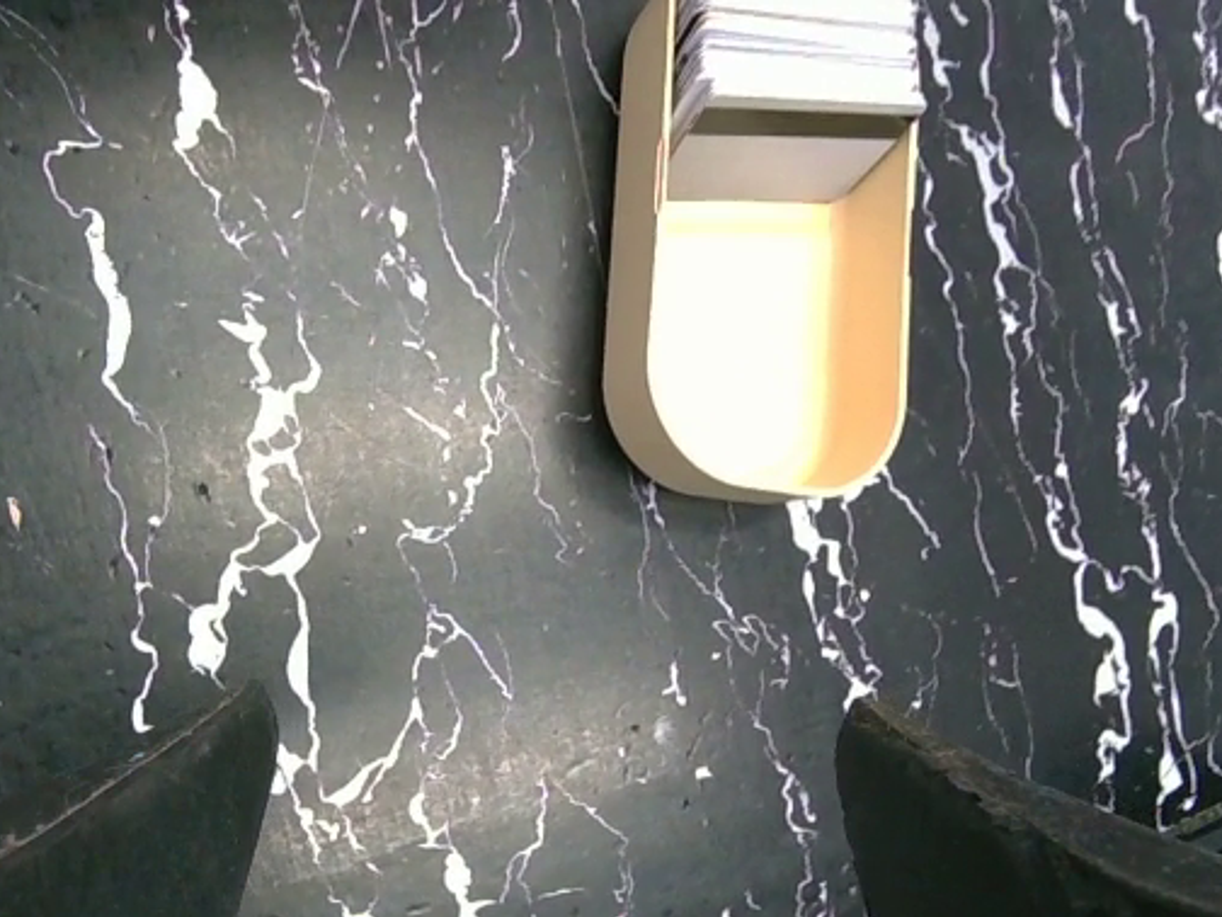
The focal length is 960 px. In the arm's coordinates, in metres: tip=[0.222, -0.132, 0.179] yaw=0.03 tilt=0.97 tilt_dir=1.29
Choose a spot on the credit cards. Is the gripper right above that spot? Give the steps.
Credit cards: pixel (801, 61)
Going straight down, the gripper lands at: (349, 663)
Error right in the picture ~ 0.129 m
Error up in the picture ~ 0.190 m
Picture right, in the arm's axes = (cos(yaw), sin(yaw)) = (cos(0.03), sin(0.03)) = (1.000, 0.030)
Picture up, in the arm's axes = (-sin(yaw), cos(yaw)) = (-0.030, 1.000)
Move = error right * picture right + error up * picture up = 0.129 * (1.000, 0.030) + 0.190 * (-0.030, 1.000) = (0.123, 0.194) m
Target = tip + move = (0.222, -0.132) + (0.123, 0.194) = (0.345, 0.062) m
Length of the move = sqrt(0.123**2 + 0.194**2) = 0.230 m
Lined up (within 0.02 m)? 0.230 >= 0.02, so no
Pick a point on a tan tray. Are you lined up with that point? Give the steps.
Tan tray: pixel (629, 367)
Going straight down, the gripper lands at: (349, 663)
Error right in the picture ~ 0.083 m
Error up in the picture ~ 0.095 m
Picture right, in the arm's axes = (cos(yaw), sin(yaw)) = (cos(0.03), sin(0.03)) = (1.000, 0.030)
Picture up, in the arm's axes = (-sin(yaw), cos(yaw)) = (-0.030, 1.000)
Move = error right * picture right + error up * picture up = 0.083 * (1.000, 0.030) + 0.095 * (-0.030, 1.000) = (0.080, 0.097) m
Target = tip + move = (0.222, -0.132) + (0.080, 0.097) = (0.302, -0.035) m
Length of the move = sqrt(0.080**2 + 0.097**2) = 0.126 m
Lined up (within 0.02 m)? 0.126 >= 0.02, so no
